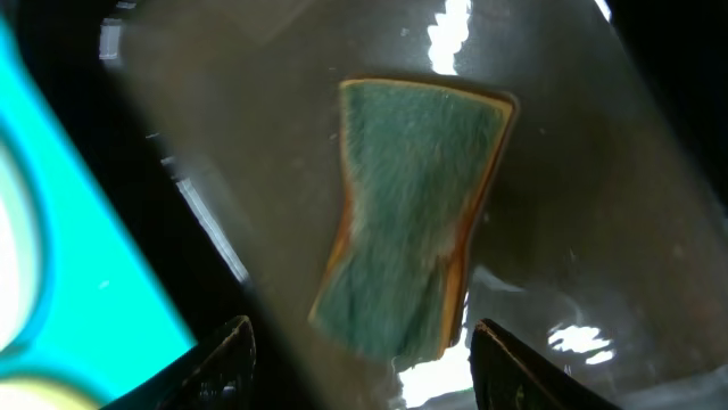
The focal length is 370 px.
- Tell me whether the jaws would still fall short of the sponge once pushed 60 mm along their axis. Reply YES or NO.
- NO.
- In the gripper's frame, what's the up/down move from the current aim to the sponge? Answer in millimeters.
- 5 mm up.
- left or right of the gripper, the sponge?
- Right.
